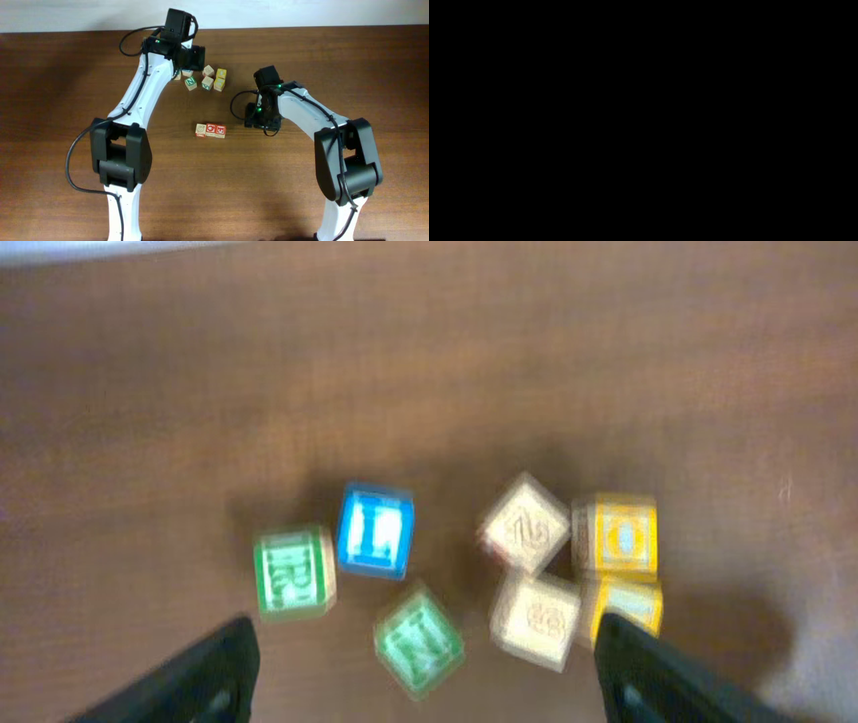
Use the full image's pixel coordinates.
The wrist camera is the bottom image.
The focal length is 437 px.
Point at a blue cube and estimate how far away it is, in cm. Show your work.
Location: (373, 528)
Edge pixels: (340, 525), (412, 536)
Size in the image = sqrt((412 - 340)**2 + (536 - 525)**2) = 73 px
Physical size ~ 3.4 cm
Distance from the camera = focal length * physical size / size in the image = 437 * 3.4 / 73 = 20.4 cm
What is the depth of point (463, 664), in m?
0.222
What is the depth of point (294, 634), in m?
0.220
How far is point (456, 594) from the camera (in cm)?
22.7
